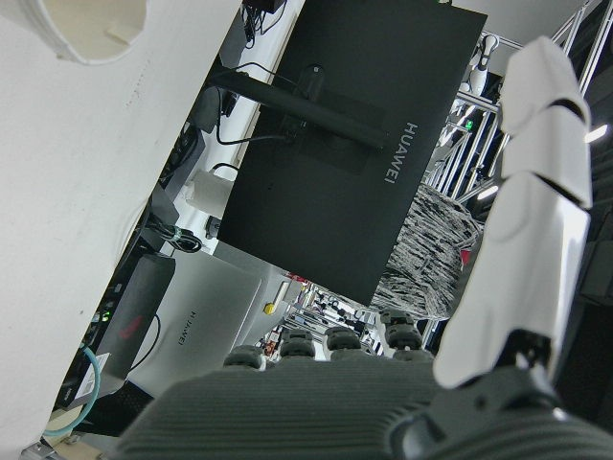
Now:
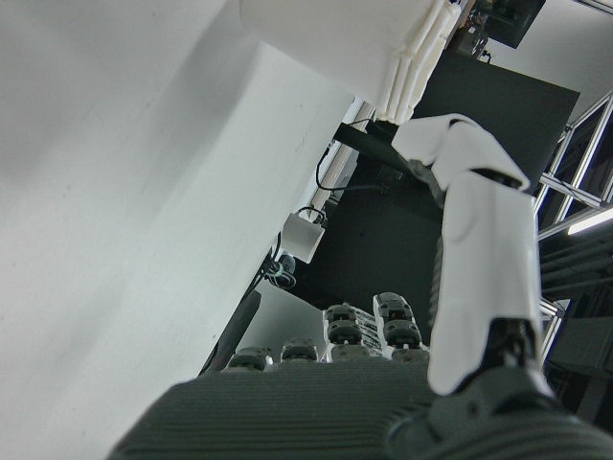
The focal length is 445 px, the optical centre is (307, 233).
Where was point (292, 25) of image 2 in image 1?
out of view
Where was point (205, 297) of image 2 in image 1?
[33, 272]
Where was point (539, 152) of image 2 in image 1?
[446, 85]
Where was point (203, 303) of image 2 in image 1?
[32, 279]
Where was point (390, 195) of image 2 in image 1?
[295, 143]
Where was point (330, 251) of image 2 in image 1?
[240, 208]
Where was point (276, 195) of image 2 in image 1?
[117, 154]
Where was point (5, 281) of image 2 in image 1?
out of view
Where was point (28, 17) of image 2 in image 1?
out of view
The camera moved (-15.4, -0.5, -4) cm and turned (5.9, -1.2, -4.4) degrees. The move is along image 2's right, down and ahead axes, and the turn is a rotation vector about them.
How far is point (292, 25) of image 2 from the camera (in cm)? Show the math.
In image 1: out of view, so can't triangulate
Estimated depth: about 25.7 cm
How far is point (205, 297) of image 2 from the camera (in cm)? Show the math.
In image 1: (33, 272)
Lens distortion: small
With the camera's turn undone = (33, 272) rotated by (-5.9, 1.2, 4.4) degrees = (39, 297)
Shift in x = 39 - 205 = -166 px
Pixels from centre = 39 - 307 = -268 px
Depth = (focal length * move right - pixels from centre * move ahead) / shift = (445 * (-15.4) - (-268) * (-4)) / (-166) = (-6853 - 1072) / (-166) = -7925 / (-166) = 47.7 cm
